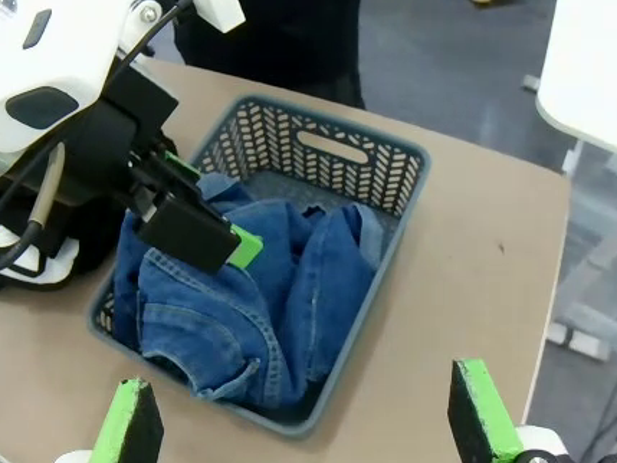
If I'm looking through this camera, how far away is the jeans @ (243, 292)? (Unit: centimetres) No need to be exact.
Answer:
42cm
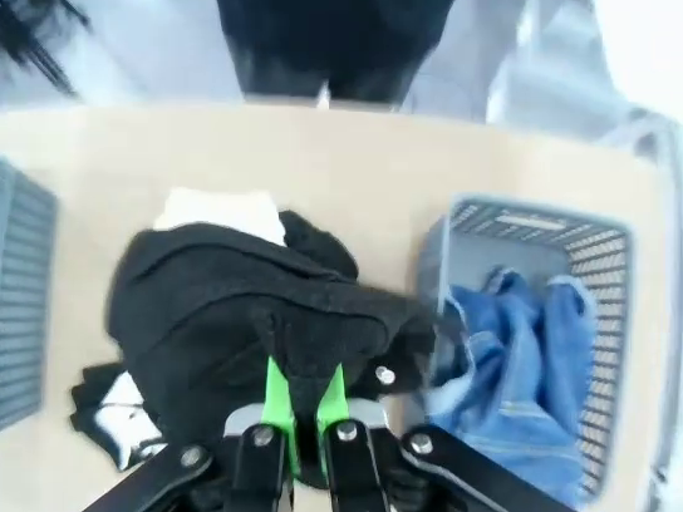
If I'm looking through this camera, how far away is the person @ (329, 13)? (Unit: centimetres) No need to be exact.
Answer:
53cm
